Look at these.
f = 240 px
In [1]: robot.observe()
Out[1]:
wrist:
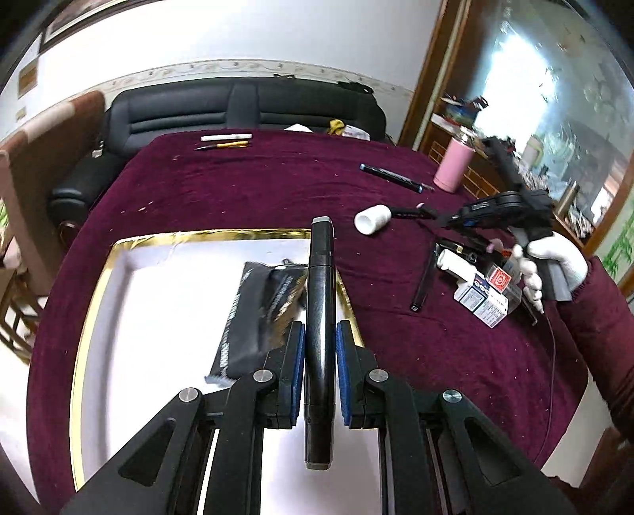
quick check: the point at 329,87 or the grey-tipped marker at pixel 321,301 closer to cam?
grey-tipped marker at pixel 321,301
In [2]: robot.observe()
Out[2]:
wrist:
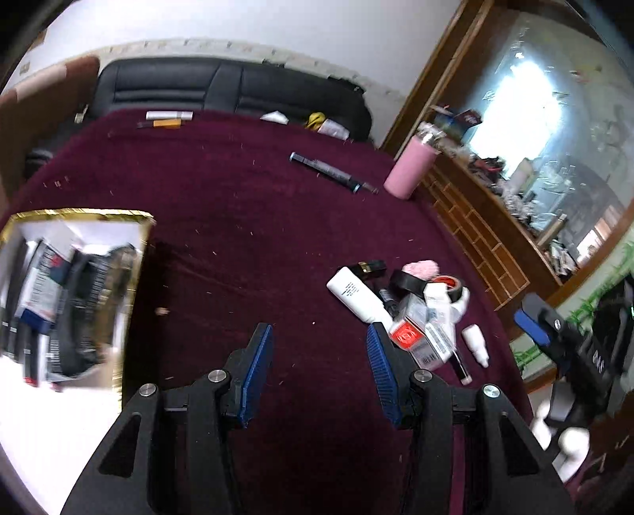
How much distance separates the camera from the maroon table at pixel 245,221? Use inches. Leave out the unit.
11.5
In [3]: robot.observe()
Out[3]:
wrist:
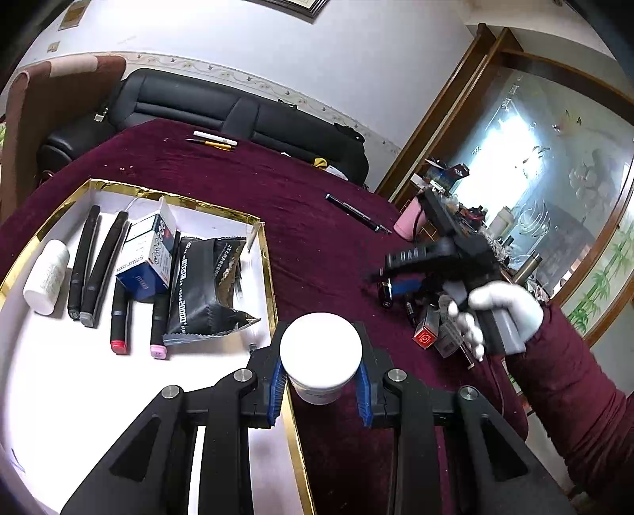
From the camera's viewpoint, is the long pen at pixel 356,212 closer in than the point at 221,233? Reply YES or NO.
NO
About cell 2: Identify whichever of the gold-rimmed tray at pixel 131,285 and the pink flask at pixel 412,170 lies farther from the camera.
pink flask
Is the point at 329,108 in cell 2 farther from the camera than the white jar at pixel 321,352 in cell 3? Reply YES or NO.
YES
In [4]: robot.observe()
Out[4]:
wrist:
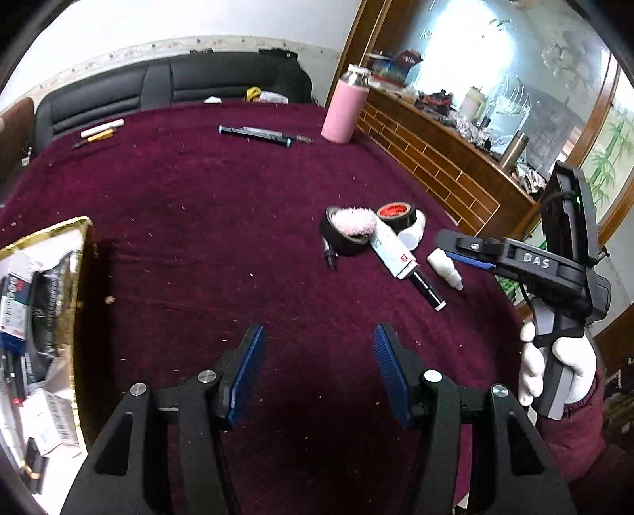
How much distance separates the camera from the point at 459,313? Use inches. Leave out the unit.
10.5
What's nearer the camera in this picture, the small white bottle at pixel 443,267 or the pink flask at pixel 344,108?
small white bottle
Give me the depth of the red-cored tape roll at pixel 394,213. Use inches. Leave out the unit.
12.3
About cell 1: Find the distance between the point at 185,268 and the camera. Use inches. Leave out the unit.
9.2
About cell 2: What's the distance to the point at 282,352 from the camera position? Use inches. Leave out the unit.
8.1
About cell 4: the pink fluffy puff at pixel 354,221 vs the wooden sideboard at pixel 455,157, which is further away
wooden sideboard
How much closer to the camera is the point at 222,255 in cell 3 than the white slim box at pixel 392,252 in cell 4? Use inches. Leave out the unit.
2.0
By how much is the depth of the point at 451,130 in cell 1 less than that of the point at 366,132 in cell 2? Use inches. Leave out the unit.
13.3
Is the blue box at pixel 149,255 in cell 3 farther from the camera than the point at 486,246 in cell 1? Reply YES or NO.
NO
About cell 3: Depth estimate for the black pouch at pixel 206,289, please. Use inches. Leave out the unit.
6.7
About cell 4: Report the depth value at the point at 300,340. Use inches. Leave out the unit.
7.8
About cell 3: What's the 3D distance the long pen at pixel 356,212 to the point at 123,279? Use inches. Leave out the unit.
19.9
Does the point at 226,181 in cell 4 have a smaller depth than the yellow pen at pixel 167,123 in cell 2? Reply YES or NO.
YES
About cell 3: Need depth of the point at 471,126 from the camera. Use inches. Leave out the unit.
47.1
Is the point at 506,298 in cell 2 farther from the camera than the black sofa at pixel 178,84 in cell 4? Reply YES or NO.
NO
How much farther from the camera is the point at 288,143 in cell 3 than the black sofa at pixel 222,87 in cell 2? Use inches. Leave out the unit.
15.9
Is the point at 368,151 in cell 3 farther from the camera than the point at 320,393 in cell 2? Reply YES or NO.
YES
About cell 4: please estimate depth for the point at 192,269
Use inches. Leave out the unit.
8.3
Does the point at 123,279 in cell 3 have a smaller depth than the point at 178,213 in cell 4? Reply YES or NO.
YES
